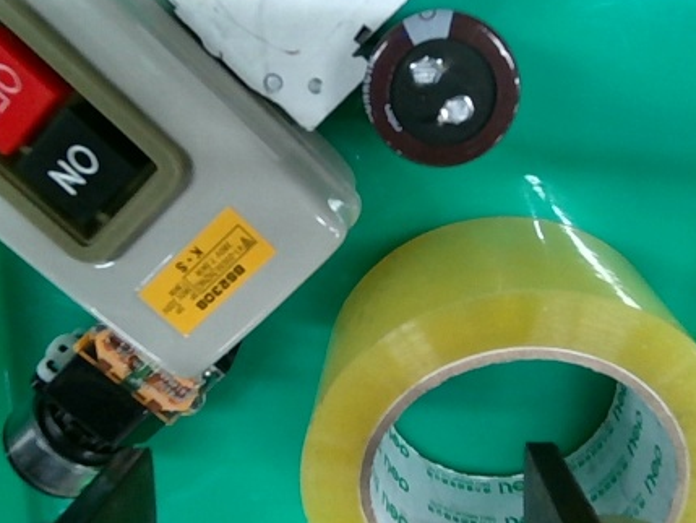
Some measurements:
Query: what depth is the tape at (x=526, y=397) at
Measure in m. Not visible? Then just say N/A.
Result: Approximately 0.20 m.
